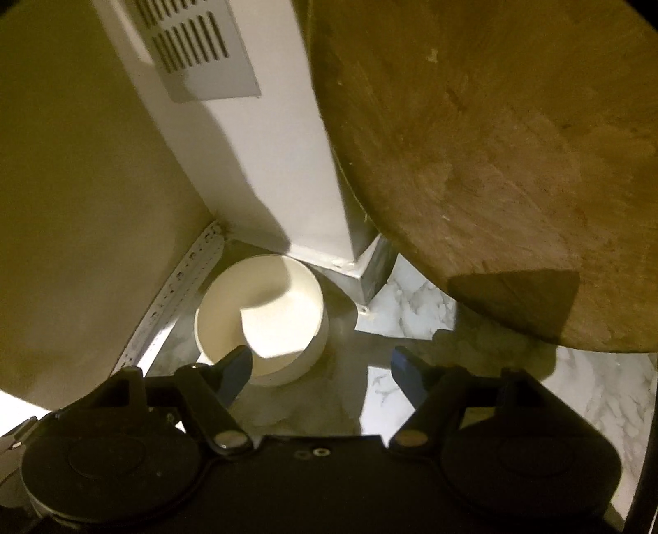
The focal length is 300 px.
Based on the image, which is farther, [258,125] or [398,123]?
[258,125]

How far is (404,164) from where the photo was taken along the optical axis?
143mm

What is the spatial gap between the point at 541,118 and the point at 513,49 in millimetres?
32

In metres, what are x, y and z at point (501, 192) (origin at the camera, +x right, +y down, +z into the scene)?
(0.088, -0.043, 0.130)

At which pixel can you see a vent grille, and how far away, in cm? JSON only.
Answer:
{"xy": [193, 44], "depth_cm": 12.7}

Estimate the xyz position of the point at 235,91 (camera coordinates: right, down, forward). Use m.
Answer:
(-0.051, -0.109, 0.150)

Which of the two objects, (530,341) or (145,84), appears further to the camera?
(530,341)

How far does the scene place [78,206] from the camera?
0.518ft

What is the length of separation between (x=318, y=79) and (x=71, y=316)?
0.23 metres

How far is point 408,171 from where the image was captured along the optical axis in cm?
14.7

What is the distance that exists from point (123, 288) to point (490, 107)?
27.0 centimetres

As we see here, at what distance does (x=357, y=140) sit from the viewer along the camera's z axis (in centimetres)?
14.2

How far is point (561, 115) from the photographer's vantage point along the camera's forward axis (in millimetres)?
81

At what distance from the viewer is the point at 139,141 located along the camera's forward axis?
0.19 m

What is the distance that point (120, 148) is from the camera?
0.17 meters

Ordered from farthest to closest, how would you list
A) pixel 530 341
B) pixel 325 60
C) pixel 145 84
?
pixel 530 341
pixel 145 84
pixel 325 60

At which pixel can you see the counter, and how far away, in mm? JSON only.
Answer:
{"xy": [411, 287], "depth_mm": 293}

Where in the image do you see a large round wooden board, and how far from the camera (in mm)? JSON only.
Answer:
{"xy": [493, 164], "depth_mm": 119}

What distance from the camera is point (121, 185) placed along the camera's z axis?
18.6 cm

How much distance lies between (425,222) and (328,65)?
10.5 centimetres
